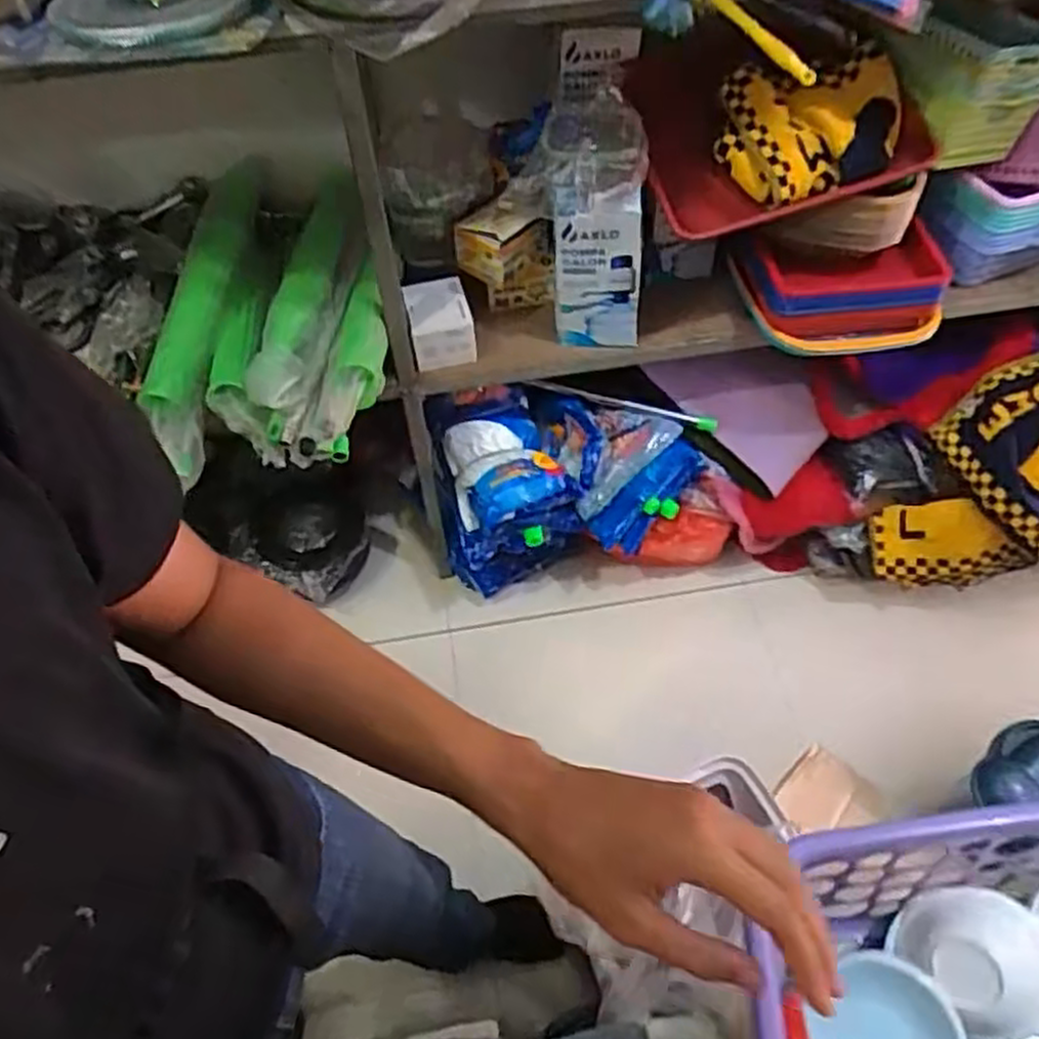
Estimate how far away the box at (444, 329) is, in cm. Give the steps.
Endpoints: (432, 280), (449, 367)
Physical size ≈ 13.7 cm
Size in pixels = √((449 − 432)² + (367 − 280)²) = 89 px
Focal length ≈ 800 px
Distance from the camera = focal length × physical size ÷ size in pixels = 800 × 13.7 ÷ 89 = 123.1 cm
